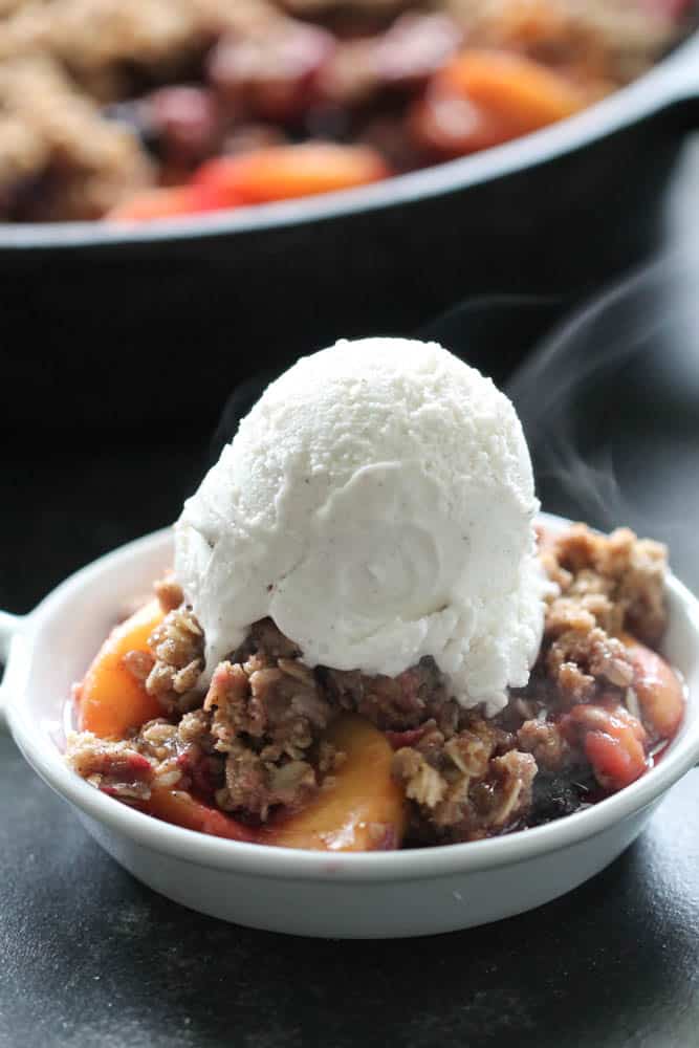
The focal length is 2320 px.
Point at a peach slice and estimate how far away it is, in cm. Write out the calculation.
Position in the image: (349, 799)
Opposite edges: (313, 850), (388, 741)
Apparent size = √((388 - 313)² + (850 - 741)²) = 132 px
True size ≈ 2.2 cm
Distance = focal length × true size / apparent size = 2320 × 2.2 / 132 = 38.7 cm
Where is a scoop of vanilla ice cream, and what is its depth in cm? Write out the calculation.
Position in the image: (373, 521)
Opposite edges: (213, 467), (543, 581)
Apparent size = √((543 - 213)² + (581 - 467)²) = 349 px
True size ≈ 6.0 cm
Distance = focal length × true size / apparent size = 2320 × 6.0 / 349 = 39.9 cm
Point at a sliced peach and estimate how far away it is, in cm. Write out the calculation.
Position in the image: (290, 171)
Opposite edges: (196, 181), (383, 162)
Apparent size = √((383 - 196)² + (181 - 162)²) = 188 px
True size ≈ 4.9 cm
Distance = focal length × true size / apparent size = 2320 × 4.9 / 188 = 60.5 cm
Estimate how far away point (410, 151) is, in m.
0.64
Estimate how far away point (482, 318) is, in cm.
59.9
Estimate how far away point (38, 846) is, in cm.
43.6
